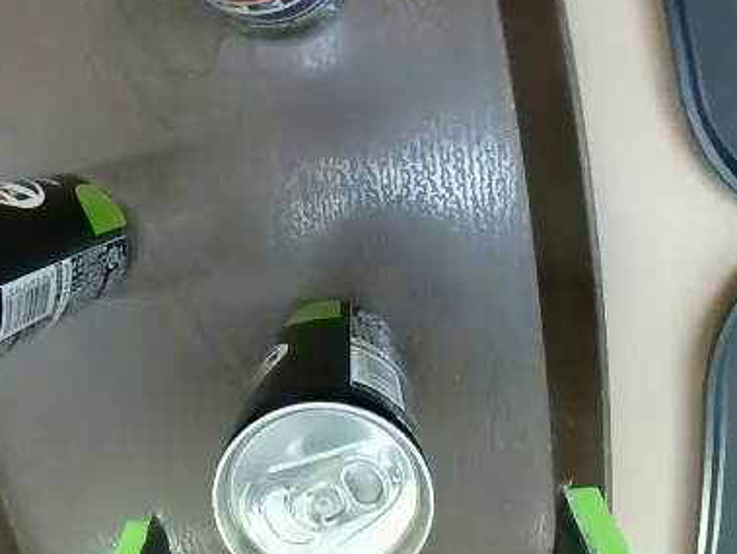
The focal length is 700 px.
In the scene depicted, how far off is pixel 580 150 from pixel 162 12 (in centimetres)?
16.2

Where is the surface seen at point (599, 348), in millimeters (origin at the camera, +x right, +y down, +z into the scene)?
(85, 25, 248)

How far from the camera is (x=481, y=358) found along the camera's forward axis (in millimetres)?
272

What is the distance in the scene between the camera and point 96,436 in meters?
0.28

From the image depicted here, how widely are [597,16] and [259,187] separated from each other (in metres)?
0.15

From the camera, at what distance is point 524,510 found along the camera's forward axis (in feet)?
0.93

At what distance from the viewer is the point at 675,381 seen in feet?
0.91

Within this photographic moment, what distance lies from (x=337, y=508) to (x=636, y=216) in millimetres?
175

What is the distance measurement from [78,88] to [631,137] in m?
0.22

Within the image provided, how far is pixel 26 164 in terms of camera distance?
0.26 m

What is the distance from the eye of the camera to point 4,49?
0.25m

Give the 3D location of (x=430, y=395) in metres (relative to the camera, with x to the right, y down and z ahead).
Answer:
(0.025, 0.047, 0.275)

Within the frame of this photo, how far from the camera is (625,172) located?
261 millimetres

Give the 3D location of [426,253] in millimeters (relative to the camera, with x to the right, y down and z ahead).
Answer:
(22, -9, 265)

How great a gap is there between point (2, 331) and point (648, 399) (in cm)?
24.4

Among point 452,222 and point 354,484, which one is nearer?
point 354,484

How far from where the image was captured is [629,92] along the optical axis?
25.6cm

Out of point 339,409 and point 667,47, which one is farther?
point 667,47

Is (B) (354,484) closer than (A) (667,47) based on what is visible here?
Yes

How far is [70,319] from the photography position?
0.887 ft
